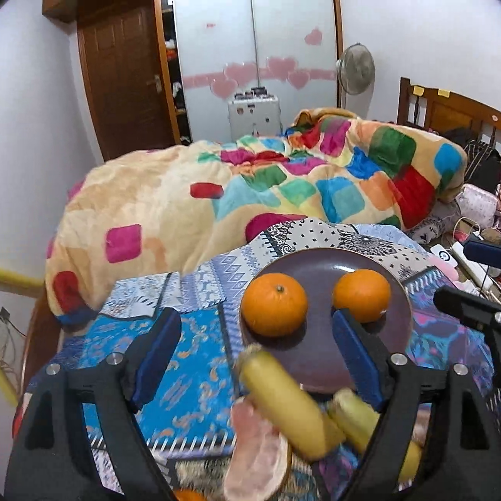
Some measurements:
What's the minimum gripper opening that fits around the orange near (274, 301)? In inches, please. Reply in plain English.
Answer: 2.5 in wide.
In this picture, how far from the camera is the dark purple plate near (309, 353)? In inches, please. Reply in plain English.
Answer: 8.7 in or so.
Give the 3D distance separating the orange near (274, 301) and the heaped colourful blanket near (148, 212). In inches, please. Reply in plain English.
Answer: It comes to 16.0 in.
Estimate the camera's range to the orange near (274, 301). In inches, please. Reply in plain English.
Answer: The camera is 8.5 in from the orange near (274, 301).
